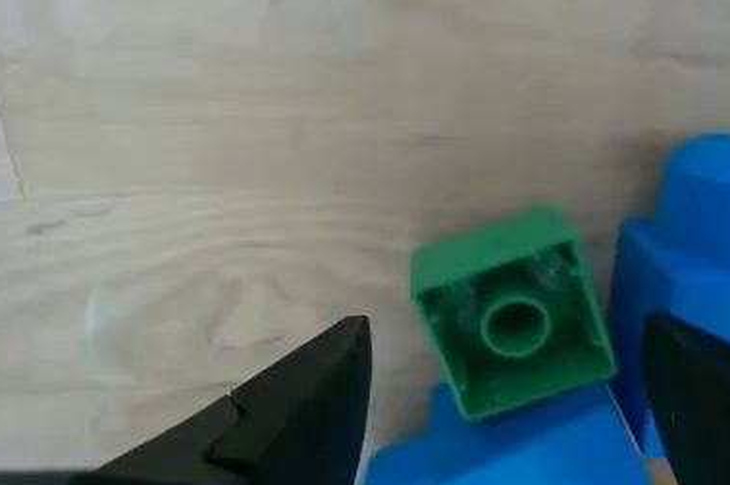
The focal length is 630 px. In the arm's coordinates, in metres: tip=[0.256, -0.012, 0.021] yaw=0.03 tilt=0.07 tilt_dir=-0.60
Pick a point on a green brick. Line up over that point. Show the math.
Green brick: at (511, 314)
Where the gripper would land: (501, 333)
Error right in the image ≈ 0.003 m
Error up in the image ≈ 0.001 m
Image right, in the arm's axes = (cos(yaw), sin(yaw)) = (cos(0.03), sin(0.03)) = (1.000, 0.030)
Image up, in the arm's axes = (-sin(yaw), cos(yaw)) = (-0.030, 1.000)
Move = error right × image right + error up × image up = 0.003 × (1.000, 0.030) + 0.001 × (-0.030, 1.000) = (0.003, 0.001) m
New position = tip + move = (0.256, -0.012) + (0.003, 0.001) = (0.259, -0.011) m
Length of the move = √(0.003² + 0.001²) = 0.003 m
Lined up before the move (within 0.02 m)? 0.003 < 0.02, so yes
